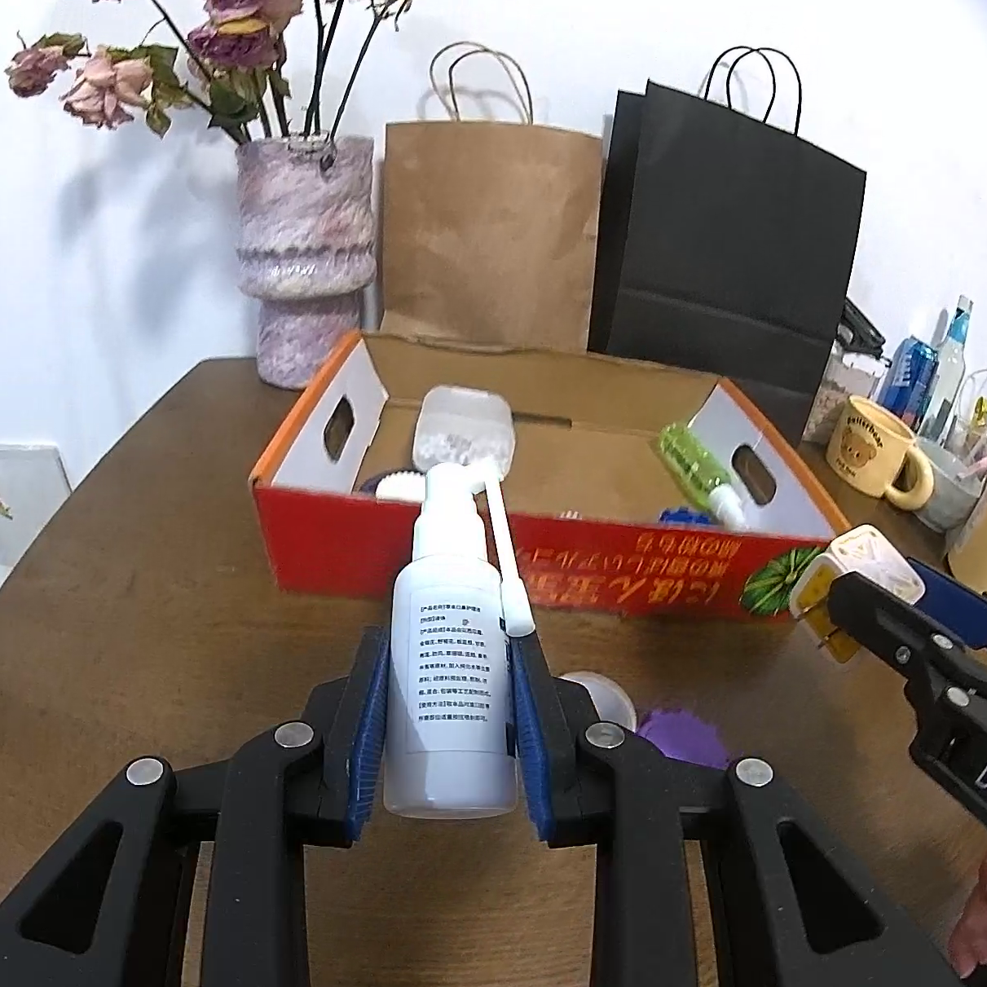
To put the mottled pink vase where the cardboard box at pixel column 589, row 417 is, should it go right or left in the photo? Format: JSON

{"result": "right"}

I need to know whether the white bottle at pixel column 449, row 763 is too wide for fingers that open to 2 inches. Is it? Format: JSON

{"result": false}

Tell me: is the white bottle closer to or farther from the camera than the cardboard box at pixel column 589, row 417? Format: JSON

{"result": "closer"}

With respect to the mottled pink vase at pixel column 304, row 193, what is the relative position of the white bottle at pixel column 449, row 763 along the camera's left/right, up/down and forward/back axes? I need it in inches. Use signs: + is right and down and forward. Format: JSON

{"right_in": 4.5, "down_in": 11.8, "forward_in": -9.6}

To get to the cardboard box at pixel column 589, row 417, what vertical direction in the photo does the white bottle need to move in? Format: JSON

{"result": "up"}

